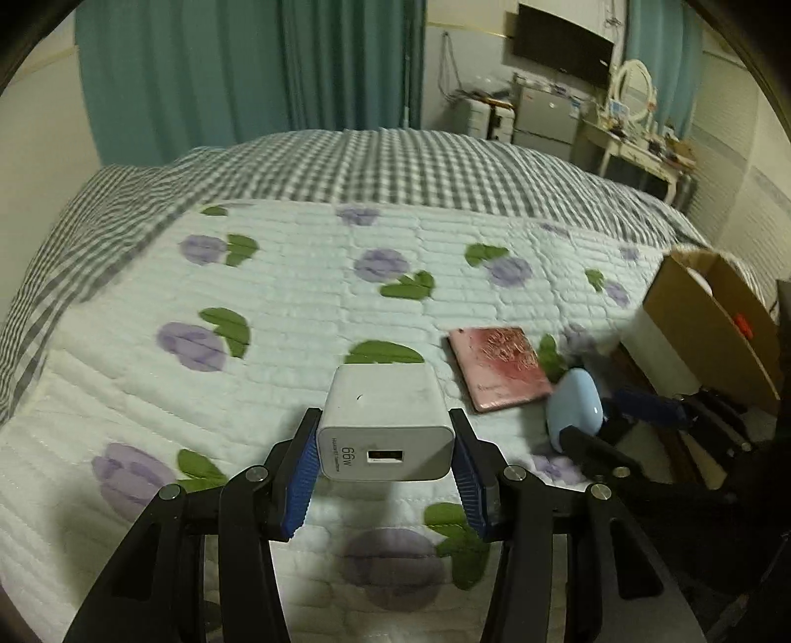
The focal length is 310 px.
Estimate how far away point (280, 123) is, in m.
1.55
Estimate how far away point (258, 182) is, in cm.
30.8
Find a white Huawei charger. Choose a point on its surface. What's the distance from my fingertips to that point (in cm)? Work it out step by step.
Where the fingertips would meet: pixel (382, 418), depth ≈ 13.1 cm
White Huawei charger: pixel (385, 425), depth ≈ 9.8 cm
Ahead = object depth − fingertip depth = 9.8 − 13.1 = -3.3 cm
Right of the fingertips ≈ 0.1 cm
Down from the fingertips ≈ -0.6 cm
Distance = √(ahead² + right² + down²) = √((-3.3)² + 0.1² + (-0.6)²) = 3.4 cm
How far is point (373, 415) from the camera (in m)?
0.10
